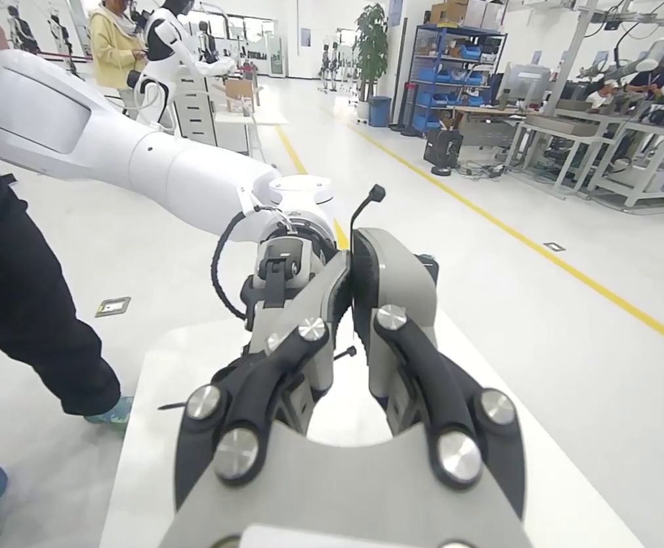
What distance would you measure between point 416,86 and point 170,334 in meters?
5.361

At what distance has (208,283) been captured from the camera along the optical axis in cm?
178.0

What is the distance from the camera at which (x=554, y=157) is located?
341.4cm

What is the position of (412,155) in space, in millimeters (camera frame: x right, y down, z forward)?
(1142, -1686, 3901)

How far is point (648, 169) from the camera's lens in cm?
254.5

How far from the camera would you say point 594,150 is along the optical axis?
281.5 centimetres

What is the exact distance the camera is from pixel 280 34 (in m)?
5.595

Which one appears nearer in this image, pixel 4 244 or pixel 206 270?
pixel 4 244

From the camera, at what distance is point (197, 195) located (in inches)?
12.30

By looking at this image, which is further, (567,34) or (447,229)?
(567,34)

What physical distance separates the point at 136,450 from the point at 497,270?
208.7cm

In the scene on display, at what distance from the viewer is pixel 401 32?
166.64 inches

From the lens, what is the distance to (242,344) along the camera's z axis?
1.907 ft

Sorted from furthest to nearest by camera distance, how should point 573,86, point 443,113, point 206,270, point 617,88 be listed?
point 443,113 > point 573,86 > point 617,88 > point 206,270

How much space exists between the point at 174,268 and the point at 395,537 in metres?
2.076

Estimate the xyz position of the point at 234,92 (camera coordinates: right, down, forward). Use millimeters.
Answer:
(-857, -1622, 2489)

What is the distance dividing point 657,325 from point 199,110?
4113 millimetres

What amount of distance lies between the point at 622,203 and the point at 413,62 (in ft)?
11.915

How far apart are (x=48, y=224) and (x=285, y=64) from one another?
5584 mm

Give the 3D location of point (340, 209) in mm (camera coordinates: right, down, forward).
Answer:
(82, -596, 2569)

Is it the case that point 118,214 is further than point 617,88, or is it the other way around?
point 617,88

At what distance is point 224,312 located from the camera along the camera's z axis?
1.613 m

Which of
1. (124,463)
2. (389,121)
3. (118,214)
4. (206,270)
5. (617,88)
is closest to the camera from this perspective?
(124,463)
